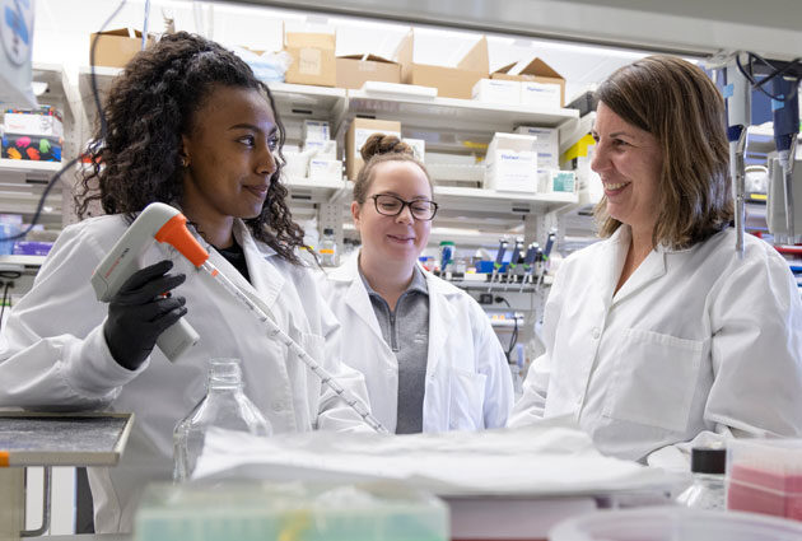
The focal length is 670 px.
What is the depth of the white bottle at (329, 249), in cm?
306.7
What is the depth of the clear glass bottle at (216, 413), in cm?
86.3
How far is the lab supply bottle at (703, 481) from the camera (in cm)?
72.0
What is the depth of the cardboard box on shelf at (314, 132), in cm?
321.1
